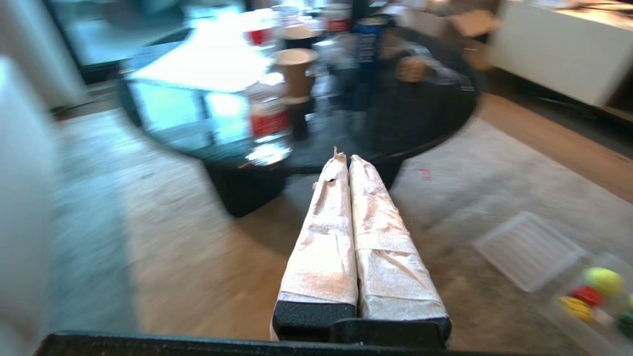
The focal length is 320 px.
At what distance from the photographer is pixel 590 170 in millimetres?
1222

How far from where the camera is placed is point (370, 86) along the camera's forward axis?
0.759 meters

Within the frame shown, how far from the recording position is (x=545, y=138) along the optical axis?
54.33 inches

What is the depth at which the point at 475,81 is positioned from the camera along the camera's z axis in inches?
30.46

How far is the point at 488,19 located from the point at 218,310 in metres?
1.886

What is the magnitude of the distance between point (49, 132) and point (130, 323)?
87.7 cm

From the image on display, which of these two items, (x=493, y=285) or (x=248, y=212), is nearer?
(x=493, y=285)

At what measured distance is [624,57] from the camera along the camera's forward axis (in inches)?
48.50

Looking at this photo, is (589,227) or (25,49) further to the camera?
(25,49)

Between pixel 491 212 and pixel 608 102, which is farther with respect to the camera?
pixel 608 102

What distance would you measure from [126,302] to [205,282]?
0.205 m

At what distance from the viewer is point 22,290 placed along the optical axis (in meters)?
0.742

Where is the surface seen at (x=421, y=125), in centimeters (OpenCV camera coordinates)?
(21.0, -11.6, 63.2)

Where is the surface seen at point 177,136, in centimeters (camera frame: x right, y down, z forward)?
(-26.4, -9.1, 61.2)

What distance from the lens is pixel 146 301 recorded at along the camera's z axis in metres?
0.855

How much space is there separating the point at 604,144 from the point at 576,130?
0.122 meters

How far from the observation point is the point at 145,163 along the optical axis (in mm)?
1182

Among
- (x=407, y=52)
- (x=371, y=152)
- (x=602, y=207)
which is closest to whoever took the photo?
(x=371, y=152)

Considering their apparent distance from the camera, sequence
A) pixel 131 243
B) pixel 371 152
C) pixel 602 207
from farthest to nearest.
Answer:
pixel 602 207
pixel 131 243
pixel 371 152

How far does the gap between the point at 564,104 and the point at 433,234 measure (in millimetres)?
1211

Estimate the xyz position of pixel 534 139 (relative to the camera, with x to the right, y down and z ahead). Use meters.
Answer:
(0.953, -0.194, 1.373)

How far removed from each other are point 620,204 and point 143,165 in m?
1.691

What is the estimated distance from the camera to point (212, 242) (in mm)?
976
